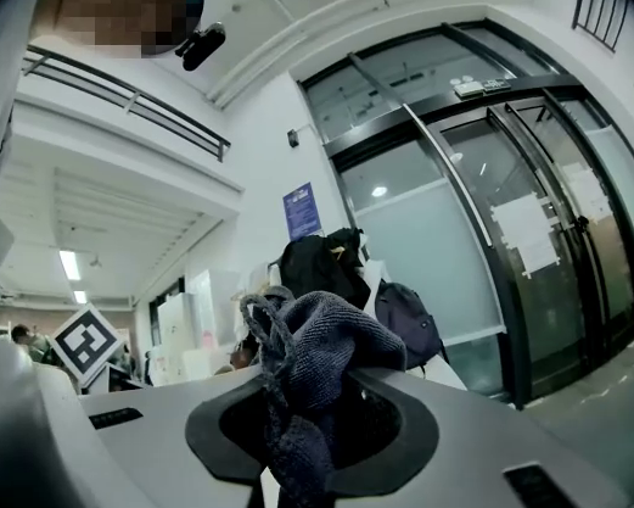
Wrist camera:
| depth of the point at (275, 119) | 1.9 m. |
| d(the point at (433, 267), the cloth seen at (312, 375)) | 1.5 m. |
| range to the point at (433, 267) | 1.3 m. |
